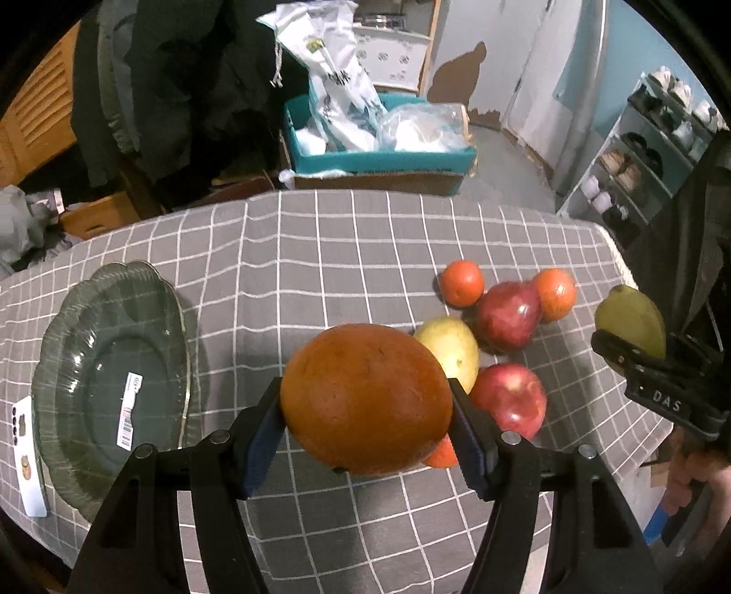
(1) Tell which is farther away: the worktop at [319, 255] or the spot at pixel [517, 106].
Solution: spot at pixel [517, 106]
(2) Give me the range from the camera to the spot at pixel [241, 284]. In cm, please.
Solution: 23.0
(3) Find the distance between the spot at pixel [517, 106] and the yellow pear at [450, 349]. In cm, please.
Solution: 192.6
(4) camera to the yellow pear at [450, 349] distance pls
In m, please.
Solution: 0.183
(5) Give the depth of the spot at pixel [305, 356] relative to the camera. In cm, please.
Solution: 9.1
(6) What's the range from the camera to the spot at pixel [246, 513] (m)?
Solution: 0.139
